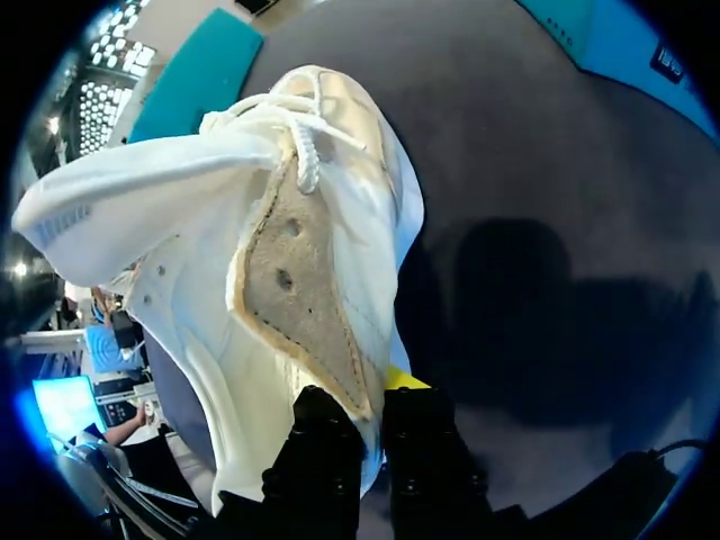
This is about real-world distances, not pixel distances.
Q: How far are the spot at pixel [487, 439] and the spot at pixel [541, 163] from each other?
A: 184 millimetres
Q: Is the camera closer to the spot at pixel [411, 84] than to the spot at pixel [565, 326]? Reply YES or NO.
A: NO
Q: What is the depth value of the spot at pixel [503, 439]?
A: 116 millimetres
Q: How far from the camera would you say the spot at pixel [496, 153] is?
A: 120 millimetres
